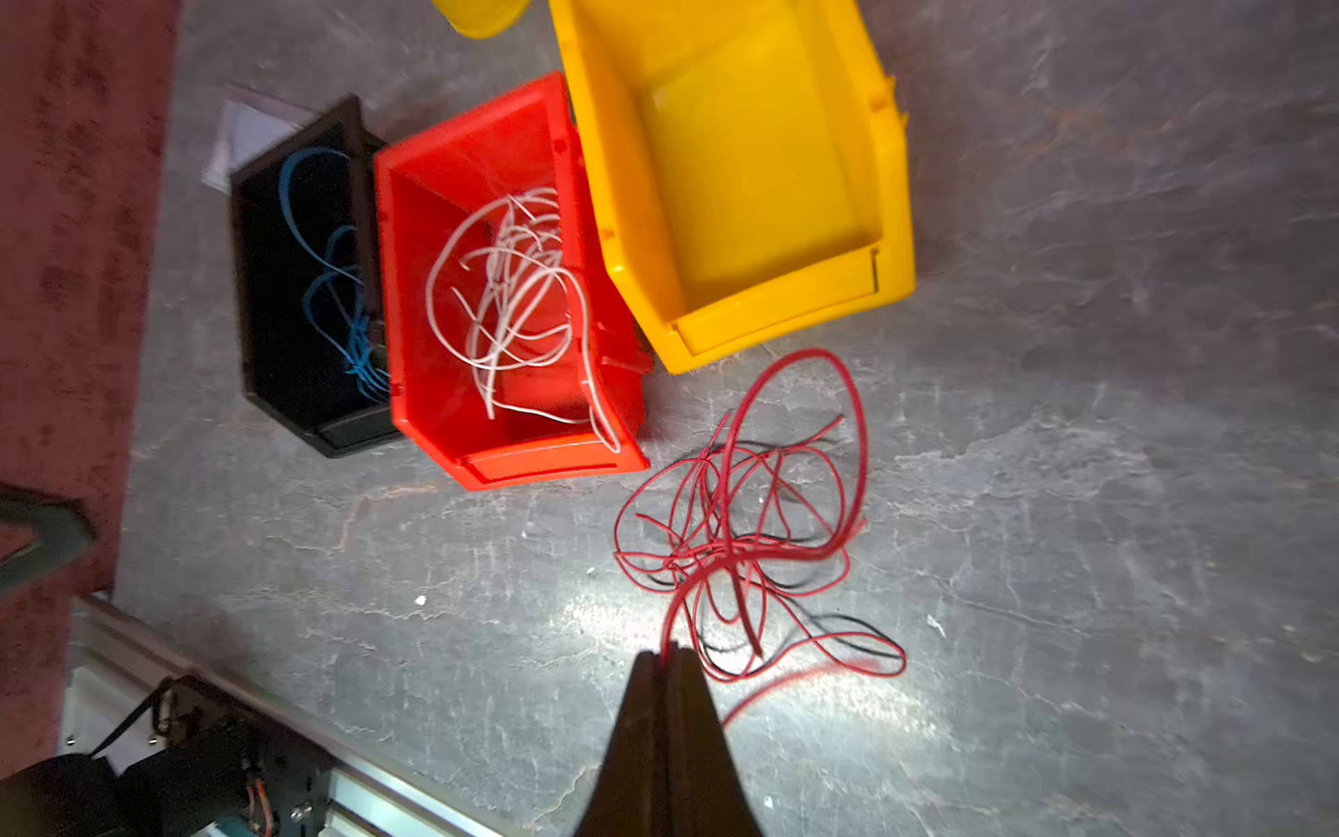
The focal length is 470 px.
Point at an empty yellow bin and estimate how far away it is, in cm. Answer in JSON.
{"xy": [754, 183], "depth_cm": 26.2}
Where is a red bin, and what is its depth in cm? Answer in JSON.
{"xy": [551, 465], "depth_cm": 26.4}
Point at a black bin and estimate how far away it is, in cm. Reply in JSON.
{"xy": [312, 429], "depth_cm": 31.7}
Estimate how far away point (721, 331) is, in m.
0.23
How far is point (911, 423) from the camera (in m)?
0.23
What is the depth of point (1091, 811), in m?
0.20
